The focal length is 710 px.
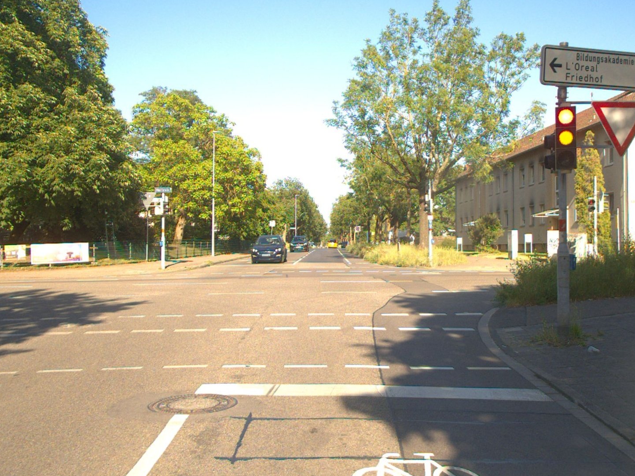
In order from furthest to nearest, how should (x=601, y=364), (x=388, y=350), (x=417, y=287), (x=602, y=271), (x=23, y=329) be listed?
(x=417, y=287)
(x=602, y=271)
(x=23, y=329)
(x=388, y=350)
(x=601, y=364)

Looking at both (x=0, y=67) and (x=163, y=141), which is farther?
(x=163, y=141)

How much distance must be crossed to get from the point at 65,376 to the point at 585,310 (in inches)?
335

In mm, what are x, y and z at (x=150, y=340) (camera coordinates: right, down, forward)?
(-2374, 1399, 10291)

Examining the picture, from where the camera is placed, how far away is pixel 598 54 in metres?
9.57

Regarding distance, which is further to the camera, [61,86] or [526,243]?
[526,243]

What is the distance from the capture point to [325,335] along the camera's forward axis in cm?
1042

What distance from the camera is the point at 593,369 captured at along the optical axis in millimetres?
7723

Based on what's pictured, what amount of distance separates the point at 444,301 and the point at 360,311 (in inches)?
102

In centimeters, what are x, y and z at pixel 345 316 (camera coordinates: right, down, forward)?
(52, 137, 1304)

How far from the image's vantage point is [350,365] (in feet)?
26.8

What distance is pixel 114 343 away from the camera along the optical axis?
33.5 feet

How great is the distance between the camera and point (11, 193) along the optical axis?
2942 centimetres

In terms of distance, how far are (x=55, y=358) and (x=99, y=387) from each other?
7.05 feet

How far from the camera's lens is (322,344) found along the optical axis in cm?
976

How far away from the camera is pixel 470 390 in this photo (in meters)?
6.91

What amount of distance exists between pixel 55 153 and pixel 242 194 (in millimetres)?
28170

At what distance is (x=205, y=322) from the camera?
484 inches

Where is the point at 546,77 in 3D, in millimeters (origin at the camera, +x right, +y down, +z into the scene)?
(3113, -2082, 9509)

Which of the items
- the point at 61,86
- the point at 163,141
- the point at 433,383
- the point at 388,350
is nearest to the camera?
the point at 433,383

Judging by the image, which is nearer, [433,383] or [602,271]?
[433,383]

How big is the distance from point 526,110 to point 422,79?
6.49 meters

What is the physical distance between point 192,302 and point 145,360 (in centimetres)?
748
